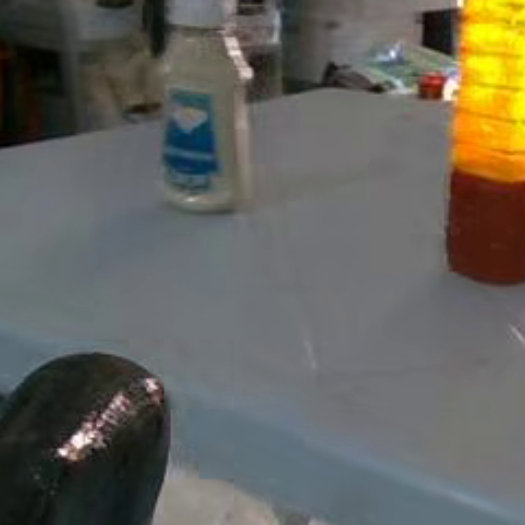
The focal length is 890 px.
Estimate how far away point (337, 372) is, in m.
0.397
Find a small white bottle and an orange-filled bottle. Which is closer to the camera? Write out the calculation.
Small white bottle: at (206, 171), depth ≈ 58.7 cm
Orange-filled bottle: at (521, 18), depth ≈ 45.3 cm
Comparison: 45.3 < 58.7
Answer: orange-filled bottle
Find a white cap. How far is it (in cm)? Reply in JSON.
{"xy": [191, 7], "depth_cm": 54.4}
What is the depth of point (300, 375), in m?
0.392
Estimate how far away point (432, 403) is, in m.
0.376
